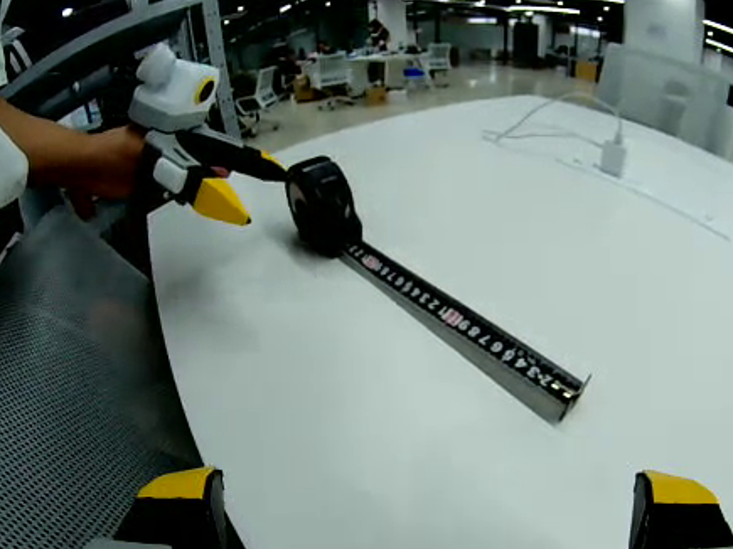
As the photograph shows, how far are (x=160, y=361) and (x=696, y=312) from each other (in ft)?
1.57

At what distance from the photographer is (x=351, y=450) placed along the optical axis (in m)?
0.18

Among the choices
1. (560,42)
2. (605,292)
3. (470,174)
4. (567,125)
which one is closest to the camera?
(605,292)

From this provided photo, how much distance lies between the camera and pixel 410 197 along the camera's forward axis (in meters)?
0.39

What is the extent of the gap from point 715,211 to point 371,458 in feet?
1.66

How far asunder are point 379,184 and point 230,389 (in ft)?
1.02

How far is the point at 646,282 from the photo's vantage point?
231 millimetres

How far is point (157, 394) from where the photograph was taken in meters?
0.26

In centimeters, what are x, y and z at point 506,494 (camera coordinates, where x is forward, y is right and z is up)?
(14.2, 6.5, -10.9)

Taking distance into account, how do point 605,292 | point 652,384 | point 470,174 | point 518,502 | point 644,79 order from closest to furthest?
point 518,502
point 652,384
point 605,292
point 470,174
point 644,79

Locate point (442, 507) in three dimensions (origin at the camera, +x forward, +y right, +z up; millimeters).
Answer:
(145, 33, -114)

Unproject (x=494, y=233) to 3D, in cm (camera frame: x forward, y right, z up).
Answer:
(31.3, 11.7, 3.9)

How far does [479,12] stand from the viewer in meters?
4.65

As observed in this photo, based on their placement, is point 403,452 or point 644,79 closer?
point 403,452

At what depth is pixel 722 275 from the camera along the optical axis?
216mm

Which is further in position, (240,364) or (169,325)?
(169,325)

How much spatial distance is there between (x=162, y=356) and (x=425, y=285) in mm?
262

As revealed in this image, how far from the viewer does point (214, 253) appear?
38.0 cm

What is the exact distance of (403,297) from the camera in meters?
0.27

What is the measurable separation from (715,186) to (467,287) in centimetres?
50.2

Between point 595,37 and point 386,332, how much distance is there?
608.5 centimetres

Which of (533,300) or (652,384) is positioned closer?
(652,384)

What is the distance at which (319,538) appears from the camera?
0.14m
